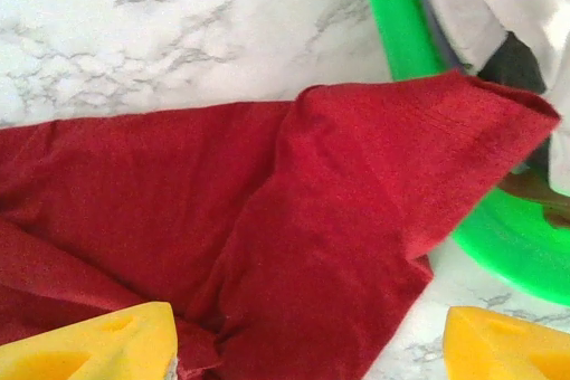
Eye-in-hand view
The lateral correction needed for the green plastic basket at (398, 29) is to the right.
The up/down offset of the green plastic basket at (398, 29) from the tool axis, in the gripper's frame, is 4.2 centimetres up.
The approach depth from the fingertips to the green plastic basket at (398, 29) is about 12.7 centimetres.
